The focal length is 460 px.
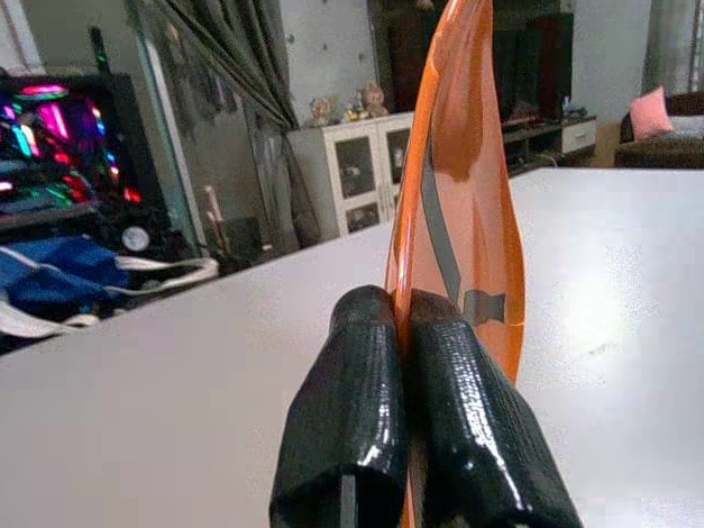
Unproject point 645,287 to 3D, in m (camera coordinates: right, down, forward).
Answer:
(0.313, 0.025, 0.480)

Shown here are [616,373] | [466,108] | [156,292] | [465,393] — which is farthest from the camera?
[156,292]

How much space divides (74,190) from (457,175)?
1.19m

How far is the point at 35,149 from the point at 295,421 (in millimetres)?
1287

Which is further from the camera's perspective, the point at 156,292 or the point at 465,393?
the point at 156,292

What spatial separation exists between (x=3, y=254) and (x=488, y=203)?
767 mm

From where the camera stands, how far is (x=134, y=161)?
3.623 ft

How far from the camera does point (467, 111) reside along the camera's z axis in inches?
6.21

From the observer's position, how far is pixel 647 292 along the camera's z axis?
0.47 metres

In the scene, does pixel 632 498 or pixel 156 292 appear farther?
pixel 156 292

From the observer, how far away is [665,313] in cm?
42.5

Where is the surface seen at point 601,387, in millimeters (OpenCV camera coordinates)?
(192, 95, 346)

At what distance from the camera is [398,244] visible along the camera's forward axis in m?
0.09

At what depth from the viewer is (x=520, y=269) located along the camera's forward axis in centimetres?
23.1

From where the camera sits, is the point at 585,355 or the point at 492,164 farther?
the point at 585,355

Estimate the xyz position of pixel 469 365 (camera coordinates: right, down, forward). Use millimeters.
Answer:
(17, 15, 65)

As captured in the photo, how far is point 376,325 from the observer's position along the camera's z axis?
74 mm

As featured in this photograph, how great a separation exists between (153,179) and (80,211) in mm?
247

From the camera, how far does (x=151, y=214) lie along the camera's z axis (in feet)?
3.20

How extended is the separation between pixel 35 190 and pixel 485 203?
1200 millimetres

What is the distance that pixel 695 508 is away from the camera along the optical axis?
244mm

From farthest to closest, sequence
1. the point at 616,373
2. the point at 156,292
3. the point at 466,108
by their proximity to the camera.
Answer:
1. the point at 156,292
2. the point at 616,373
3. the point at 466,108

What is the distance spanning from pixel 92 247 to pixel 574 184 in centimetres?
95.3
